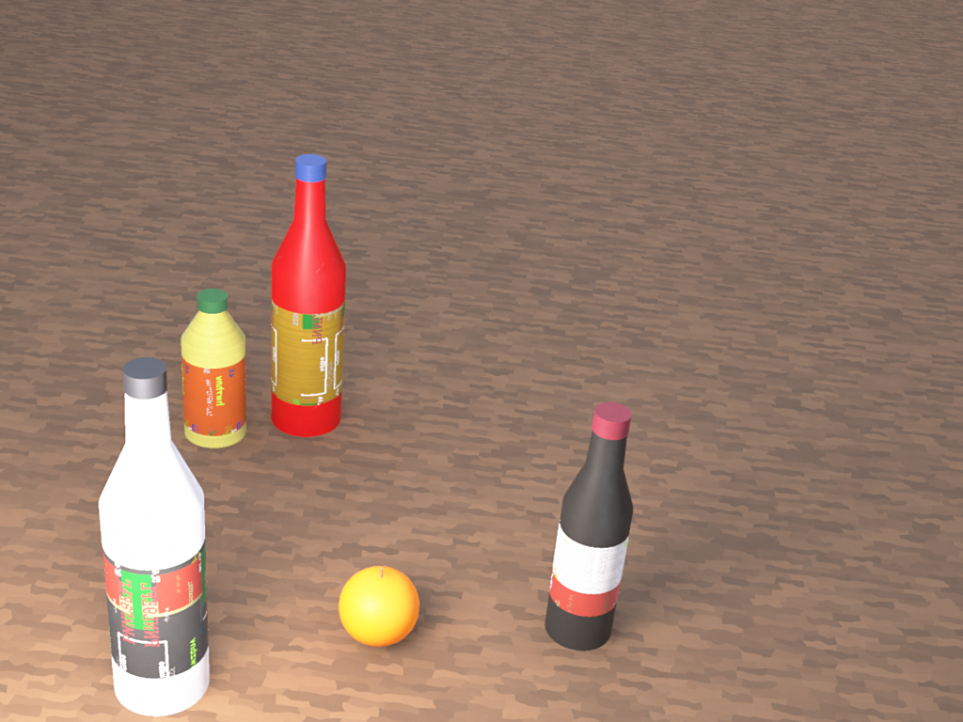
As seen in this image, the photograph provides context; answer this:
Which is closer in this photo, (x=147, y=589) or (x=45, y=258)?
(x=147, y=589)

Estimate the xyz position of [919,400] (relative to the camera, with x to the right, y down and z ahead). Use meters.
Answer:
(0.529, 0.047, 1.551)

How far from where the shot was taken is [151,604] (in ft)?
3.157

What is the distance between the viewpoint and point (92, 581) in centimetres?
115.0

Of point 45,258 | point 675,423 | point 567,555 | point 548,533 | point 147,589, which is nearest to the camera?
point 147,589

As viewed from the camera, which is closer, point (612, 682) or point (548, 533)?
point (612, 682)

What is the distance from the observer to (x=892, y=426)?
1494 mm

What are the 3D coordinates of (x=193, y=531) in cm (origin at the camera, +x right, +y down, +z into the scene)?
(-21.4, 12.7, 95.3)

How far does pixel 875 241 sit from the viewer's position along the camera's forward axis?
1950 mm

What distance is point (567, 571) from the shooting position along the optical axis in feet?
3.579

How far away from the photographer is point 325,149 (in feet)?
6.813

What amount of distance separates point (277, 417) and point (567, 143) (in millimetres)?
998

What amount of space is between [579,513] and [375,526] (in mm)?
268

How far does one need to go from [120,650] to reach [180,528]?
0.131 metres

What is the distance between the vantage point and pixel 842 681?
1.122m

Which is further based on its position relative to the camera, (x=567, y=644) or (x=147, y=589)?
(x=567, y=644)

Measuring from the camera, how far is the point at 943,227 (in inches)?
79.42

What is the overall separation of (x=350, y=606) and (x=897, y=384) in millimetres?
816

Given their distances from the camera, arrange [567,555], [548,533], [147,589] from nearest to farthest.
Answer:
[147,589] → [567,555] → [548,533]

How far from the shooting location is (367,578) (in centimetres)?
109.0

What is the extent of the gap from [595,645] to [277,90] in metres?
1.458

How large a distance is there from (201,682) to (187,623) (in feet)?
0.244

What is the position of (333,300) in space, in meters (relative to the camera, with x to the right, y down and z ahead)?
(-0.150, -0.062, 1.303)
